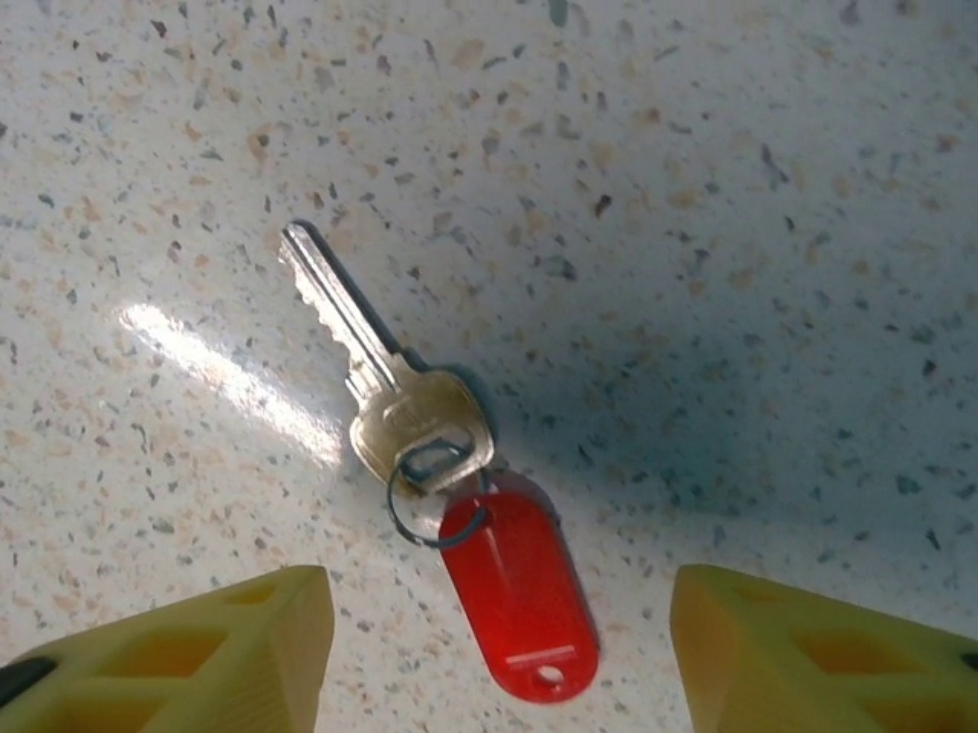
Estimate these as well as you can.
* **horizontal and vertical fingertip correction for the key at pixel (413, 408):** 1.5 cm to the left; 1.9 cm up
* **fingertip plane to the red plastic tag:** 1.6 cm
* **L/R offset from the gripper to the red plastic tag:** 0.3 cm to the right
* **the key at pixel (413, 408) distance along gripper axis:** 2.6 cm
